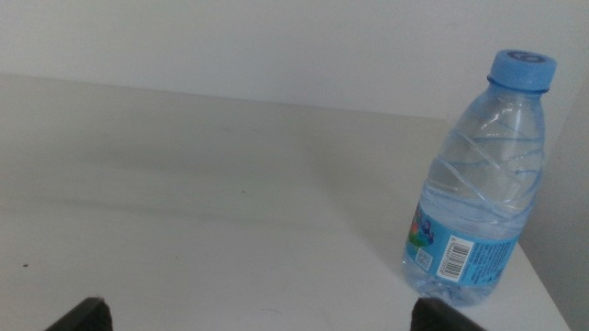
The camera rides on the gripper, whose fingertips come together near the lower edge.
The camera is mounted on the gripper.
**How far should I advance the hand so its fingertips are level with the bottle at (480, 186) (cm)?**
I'd say 18.1 cm.

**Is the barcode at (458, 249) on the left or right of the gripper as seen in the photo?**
Right.

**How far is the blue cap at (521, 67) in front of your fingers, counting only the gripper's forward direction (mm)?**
174 mm.

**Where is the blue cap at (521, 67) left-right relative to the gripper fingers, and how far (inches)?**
Maybe 5.7 in to the right.

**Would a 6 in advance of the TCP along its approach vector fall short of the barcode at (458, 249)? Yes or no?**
yes

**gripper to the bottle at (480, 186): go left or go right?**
For the bottle at (480, 186), it's right.

